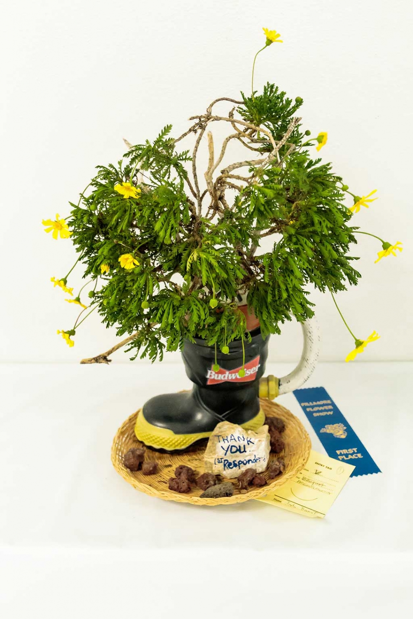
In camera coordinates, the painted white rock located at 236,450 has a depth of 118 centimeters.
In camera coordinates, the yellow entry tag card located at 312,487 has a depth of 118 centimeters.
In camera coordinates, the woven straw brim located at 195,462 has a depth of 124 centimeters.
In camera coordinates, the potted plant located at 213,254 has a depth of 104 centimeters.
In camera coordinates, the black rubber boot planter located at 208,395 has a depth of 123 centimeters.
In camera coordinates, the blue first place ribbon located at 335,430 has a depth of 132 centimeters.
